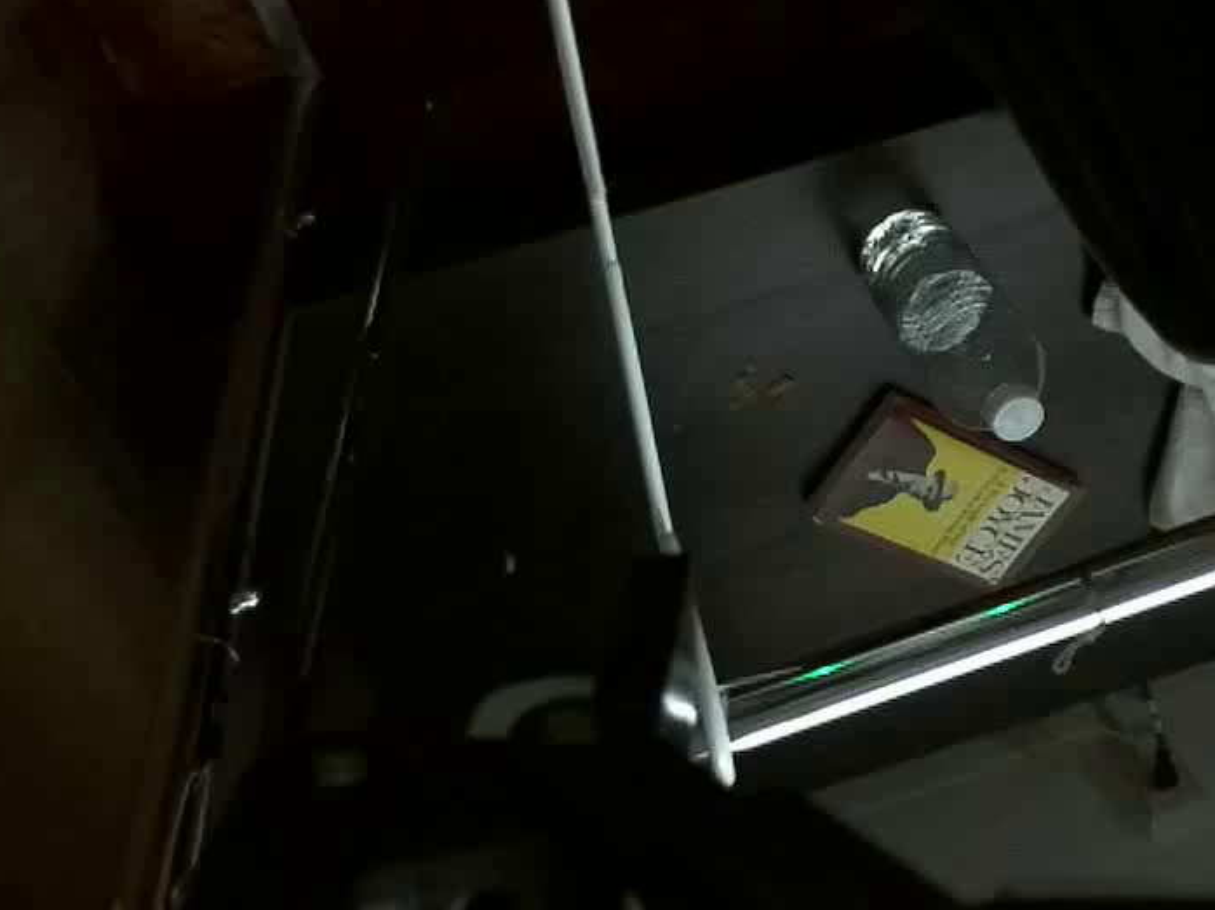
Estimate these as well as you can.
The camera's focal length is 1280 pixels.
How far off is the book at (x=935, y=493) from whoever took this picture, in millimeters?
909
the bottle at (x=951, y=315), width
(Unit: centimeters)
6.6
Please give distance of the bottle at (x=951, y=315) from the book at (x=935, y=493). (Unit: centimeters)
19.2
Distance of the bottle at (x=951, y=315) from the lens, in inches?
29.6
